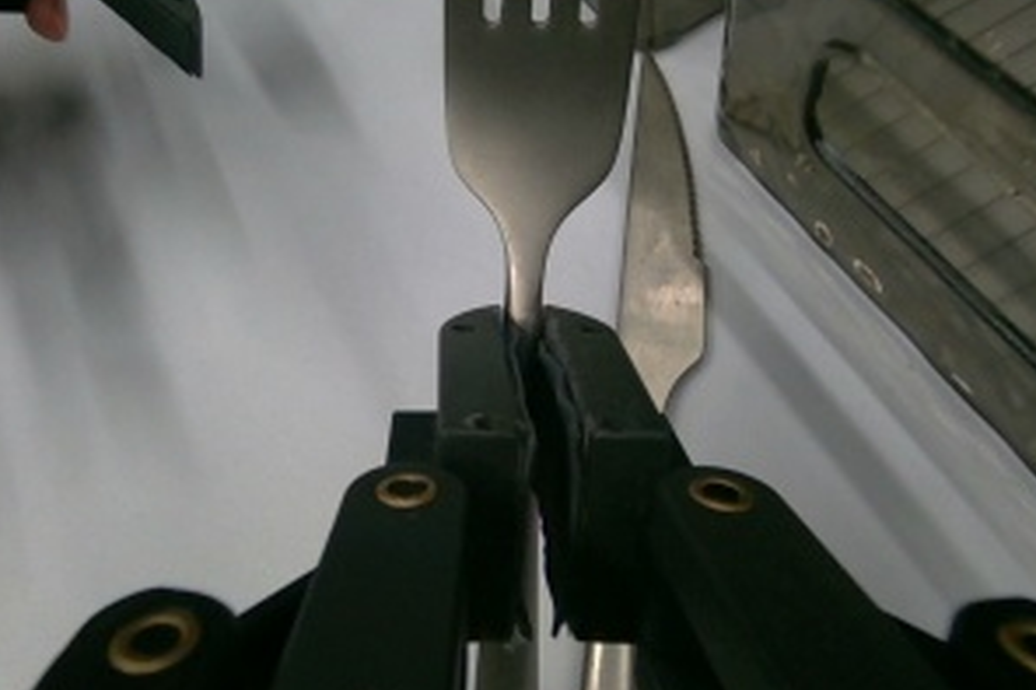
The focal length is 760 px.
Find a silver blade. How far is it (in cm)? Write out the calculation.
Location: (663, 274)
Opposite edges: (628, 232), (698, 232)
Apparent span = 698 - 628 = 70 px
Physical span ≈ 1.7 cm
Distance = focal length · physical span / apparent span = 760 · 1.7 / 70 = 18.5 cm
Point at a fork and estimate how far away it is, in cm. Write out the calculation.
Location: (533, 75)
Opposite edges: (446, 115), (621, 115)
Apparent span = 621 - 446 = 175 px
Physical span ≈ 2.1 cm
Distance = focal length · physical span / apparent span = 760 · 2.1 / 175 = 9.1 cm
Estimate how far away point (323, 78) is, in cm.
25.7
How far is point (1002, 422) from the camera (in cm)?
15.4
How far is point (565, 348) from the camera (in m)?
0.09
